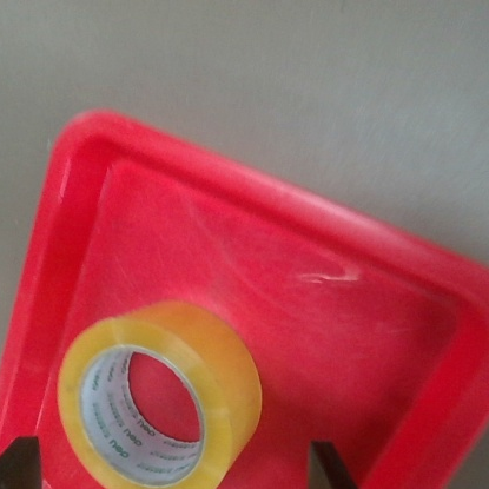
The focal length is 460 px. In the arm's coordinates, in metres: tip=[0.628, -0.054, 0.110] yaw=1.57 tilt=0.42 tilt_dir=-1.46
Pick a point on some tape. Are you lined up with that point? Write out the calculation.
Tape: pixel (157, 471)
Where the gripper would land: (267, 357)
Error right in the image ~ -0.055 m
Error up in the image ~ -0.066 m
Image right, in the arm's axes = (cos(yaw), sin(yaw)) = (cos(1.57), sin(1.57)) = (0.001, 1.000)
Image up, in the arm's axes = (-sin(yaw), cos(yaw)) = (-1.000, 0.001)
Move = error right * image right + error up * image up = -0.055 * (0.001, 1.000) + (-0.066) * (-1.000, 0.001) = (0.066, -0.055) m
Target = tip + move = (0.628, -0.054) + (0.066, -0.055) = (0.694, -0.109) m
Distance to move = sqrt(0.066**2 + (-0.055)**2) = 0.086 m
Lined up (within 0.02 m)? 0.086 >= 0.02, so no
